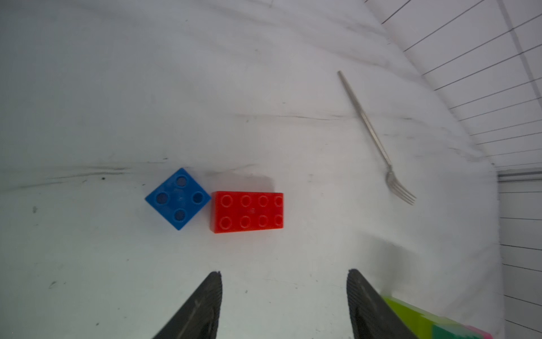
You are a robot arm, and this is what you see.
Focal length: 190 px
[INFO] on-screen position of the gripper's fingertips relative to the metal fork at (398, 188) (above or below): below
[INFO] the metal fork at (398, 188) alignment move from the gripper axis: 0.202 m to the right, 0.086 m down
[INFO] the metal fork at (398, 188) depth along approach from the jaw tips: 0.217 m
